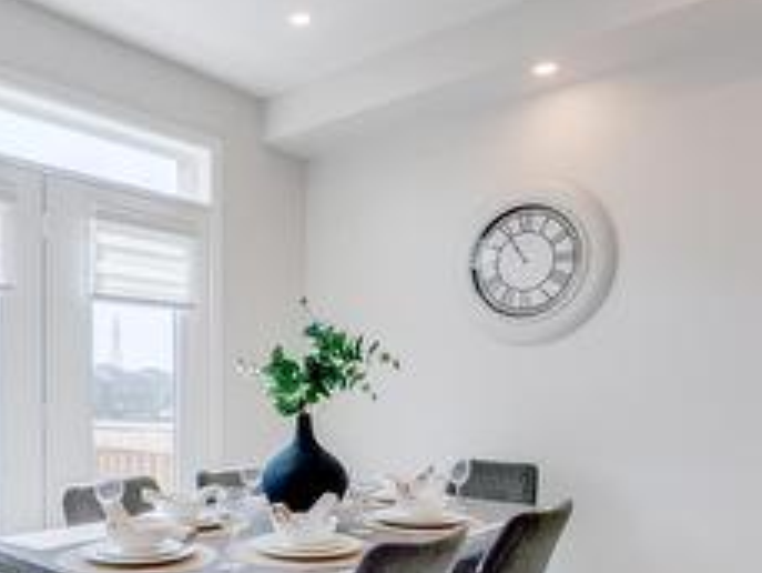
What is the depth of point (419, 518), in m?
2.146
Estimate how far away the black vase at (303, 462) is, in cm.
217.4
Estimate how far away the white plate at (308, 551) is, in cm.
180.5
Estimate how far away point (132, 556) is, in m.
1.720
